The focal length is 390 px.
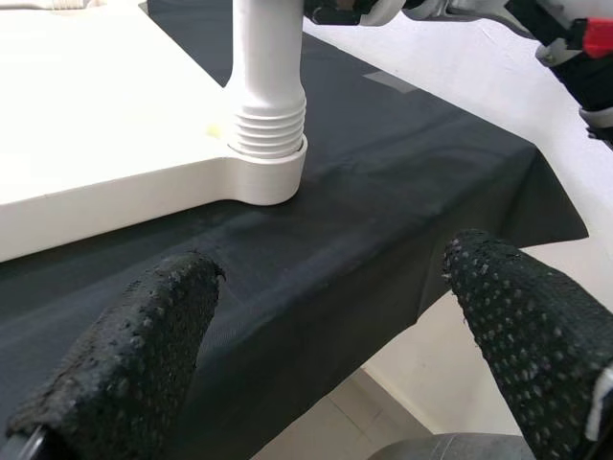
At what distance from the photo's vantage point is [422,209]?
329mm

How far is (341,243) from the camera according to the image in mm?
283

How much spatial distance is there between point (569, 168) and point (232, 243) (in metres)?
0.411

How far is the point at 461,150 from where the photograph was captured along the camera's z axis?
0.423 m

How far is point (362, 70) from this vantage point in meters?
0.569

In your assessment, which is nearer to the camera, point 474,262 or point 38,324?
point 474,262

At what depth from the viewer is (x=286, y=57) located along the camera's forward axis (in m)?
0.246

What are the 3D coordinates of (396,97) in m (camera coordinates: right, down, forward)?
(0.109, -0.170, 0.508)

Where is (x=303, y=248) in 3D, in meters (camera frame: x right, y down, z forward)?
(-0.006, 0.015, 0.272)

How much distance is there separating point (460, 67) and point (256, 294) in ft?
1.391

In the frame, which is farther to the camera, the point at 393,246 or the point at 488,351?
the point at 393,246

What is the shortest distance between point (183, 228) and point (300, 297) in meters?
0.094

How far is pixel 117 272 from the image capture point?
0.228m

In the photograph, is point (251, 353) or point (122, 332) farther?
point (251, 353)

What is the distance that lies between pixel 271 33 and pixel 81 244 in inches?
6.82

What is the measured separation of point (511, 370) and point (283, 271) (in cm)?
18.9

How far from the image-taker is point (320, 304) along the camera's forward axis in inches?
10.07

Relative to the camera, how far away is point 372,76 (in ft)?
1.814

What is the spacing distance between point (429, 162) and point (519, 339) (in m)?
0.339

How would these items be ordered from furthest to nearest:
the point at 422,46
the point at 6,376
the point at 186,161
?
the point at 422,46
the point at 186,161
the point at 6,376

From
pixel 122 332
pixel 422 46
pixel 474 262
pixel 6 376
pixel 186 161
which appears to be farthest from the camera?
pixel 422 46

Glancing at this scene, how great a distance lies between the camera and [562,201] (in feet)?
1.487

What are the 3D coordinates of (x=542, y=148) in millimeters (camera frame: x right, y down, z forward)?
(274, -95, 463)
